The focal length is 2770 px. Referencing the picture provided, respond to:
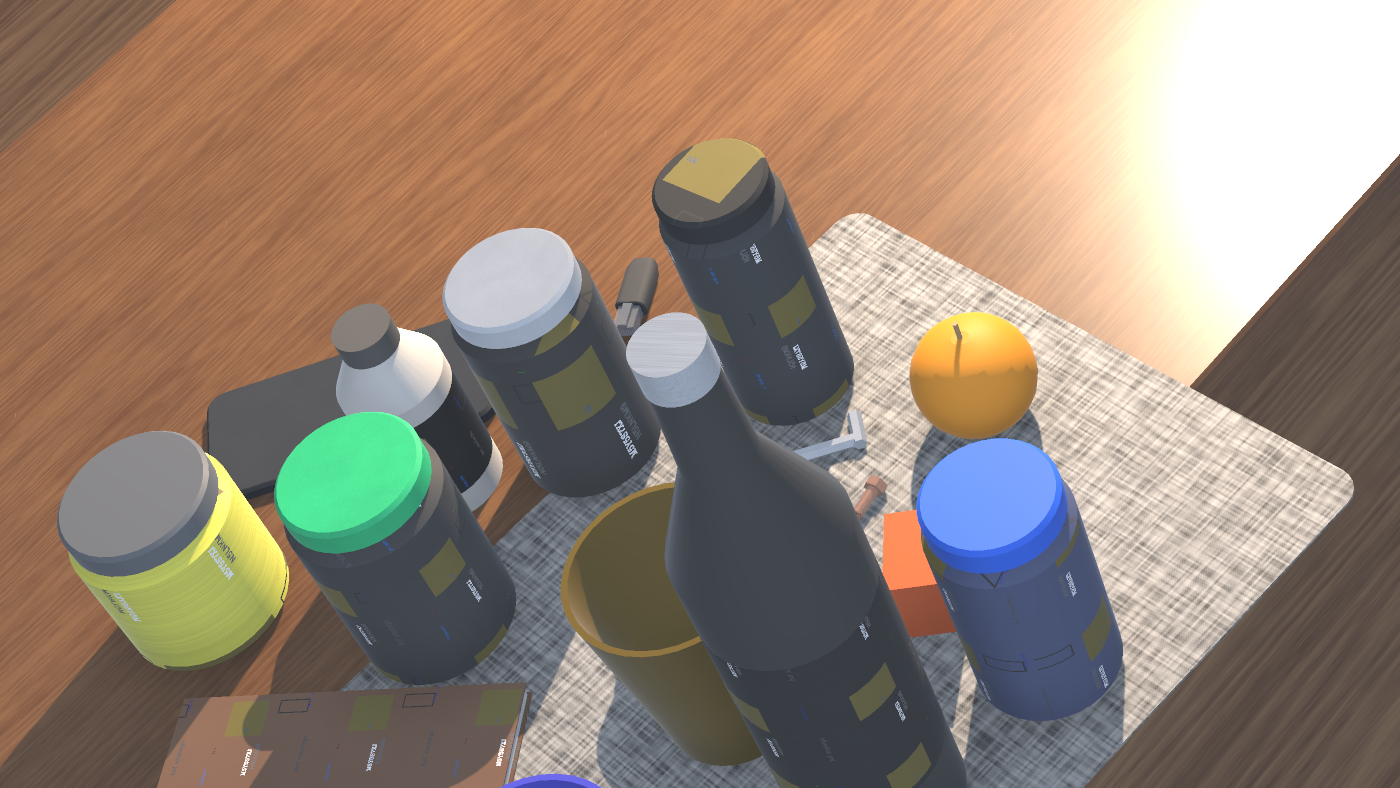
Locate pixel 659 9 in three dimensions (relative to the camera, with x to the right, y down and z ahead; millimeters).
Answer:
(-23, -220, 1580)

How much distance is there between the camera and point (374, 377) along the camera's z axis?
1.312m

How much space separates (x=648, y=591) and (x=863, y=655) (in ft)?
0.585

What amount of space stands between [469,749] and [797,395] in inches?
9.02

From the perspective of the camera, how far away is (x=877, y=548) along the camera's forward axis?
1.281 metres

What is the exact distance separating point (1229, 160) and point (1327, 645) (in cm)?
76.0

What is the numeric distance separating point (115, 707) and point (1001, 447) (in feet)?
1.609

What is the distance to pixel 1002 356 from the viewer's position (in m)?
1.267

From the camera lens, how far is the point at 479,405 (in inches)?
55.49

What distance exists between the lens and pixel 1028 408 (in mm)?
1307

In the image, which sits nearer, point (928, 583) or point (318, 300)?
point (928, 583)

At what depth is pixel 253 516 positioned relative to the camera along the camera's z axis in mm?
1352

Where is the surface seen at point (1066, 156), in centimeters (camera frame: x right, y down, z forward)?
(18.6, -12.1, 140.7)

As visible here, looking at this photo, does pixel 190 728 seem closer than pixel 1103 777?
Yes

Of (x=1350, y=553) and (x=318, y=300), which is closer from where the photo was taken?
(x=318, y=300)

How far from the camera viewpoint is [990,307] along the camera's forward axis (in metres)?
1.355

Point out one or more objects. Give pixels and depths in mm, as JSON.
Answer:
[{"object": "jar", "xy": [172, 550], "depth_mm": 1300}, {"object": "plug", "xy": [635, 294], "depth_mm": 1421}]

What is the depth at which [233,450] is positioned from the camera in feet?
4.736
